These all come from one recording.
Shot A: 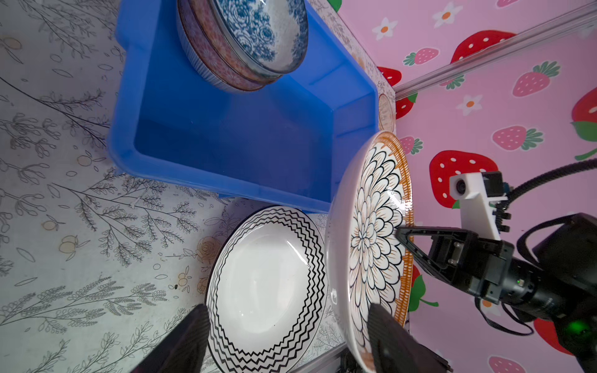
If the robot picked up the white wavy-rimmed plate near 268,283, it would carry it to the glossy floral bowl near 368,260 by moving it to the right in the frame.
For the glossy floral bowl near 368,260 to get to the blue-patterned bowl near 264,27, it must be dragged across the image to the left.
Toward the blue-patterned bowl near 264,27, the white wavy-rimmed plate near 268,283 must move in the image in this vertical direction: up.
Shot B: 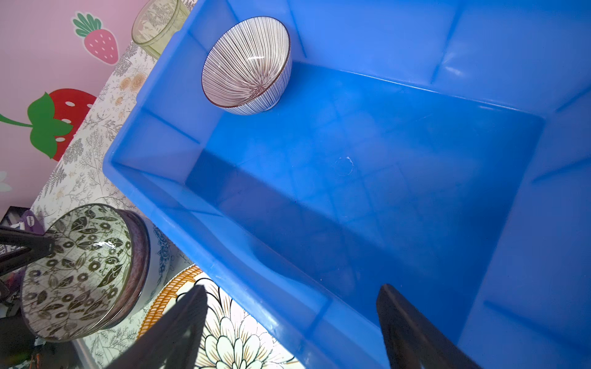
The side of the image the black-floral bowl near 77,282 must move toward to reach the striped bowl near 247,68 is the right.
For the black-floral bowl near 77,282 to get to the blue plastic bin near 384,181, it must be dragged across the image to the right.
